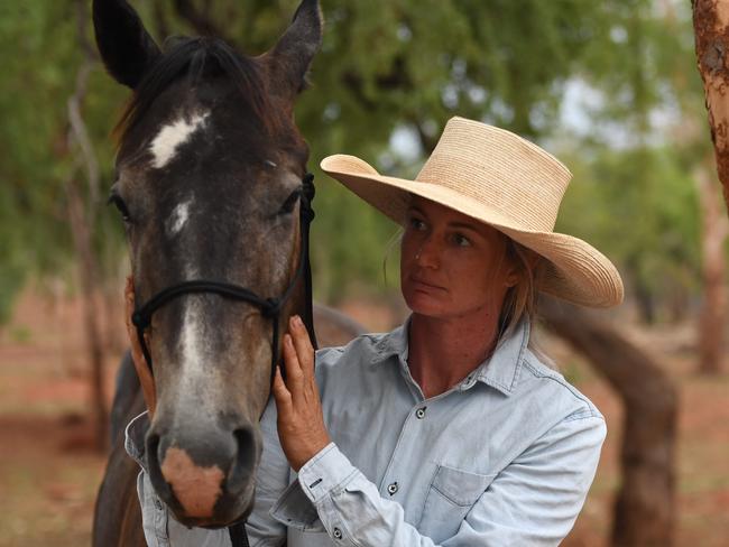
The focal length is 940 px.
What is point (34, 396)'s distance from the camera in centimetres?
1892

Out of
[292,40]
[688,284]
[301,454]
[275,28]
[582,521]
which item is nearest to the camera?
[301,454]

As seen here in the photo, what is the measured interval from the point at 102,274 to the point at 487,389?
18610 millimetres

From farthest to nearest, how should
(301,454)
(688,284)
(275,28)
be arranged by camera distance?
(688,284) > (275,28) > (301,454)

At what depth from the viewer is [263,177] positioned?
1.89 m

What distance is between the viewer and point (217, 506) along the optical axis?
165 cm

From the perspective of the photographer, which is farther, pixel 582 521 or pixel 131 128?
pixel 582 521

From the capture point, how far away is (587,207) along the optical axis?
3206 cm

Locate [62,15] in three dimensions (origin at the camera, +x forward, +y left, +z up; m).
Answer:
(6.21, 1.99, 1.70)

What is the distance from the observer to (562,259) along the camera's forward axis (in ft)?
6.96

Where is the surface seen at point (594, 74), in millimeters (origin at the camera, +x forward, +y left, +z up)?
(7160, -1748, 1510)

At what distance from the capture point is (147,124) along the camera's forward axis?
6.55 feet

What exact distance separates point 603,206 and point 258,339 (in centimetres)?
3253

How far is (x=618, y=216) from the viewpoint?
3155cm

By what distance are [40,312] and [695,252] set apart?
40.0 meters

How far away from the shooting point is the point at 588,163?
30719 millimetres

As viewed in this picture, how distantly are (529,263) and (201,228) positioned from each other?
816mm

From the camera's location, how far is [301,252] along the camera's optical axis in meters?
2.12

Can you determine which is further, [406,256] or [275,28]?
[275,28]

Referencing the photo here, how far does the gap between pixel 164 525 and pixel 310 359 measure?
1.67ft

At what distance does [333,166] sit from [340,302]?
44674 millimetres

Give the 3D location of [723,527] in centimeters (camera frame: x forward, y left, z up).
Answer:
(872, -332, -235)
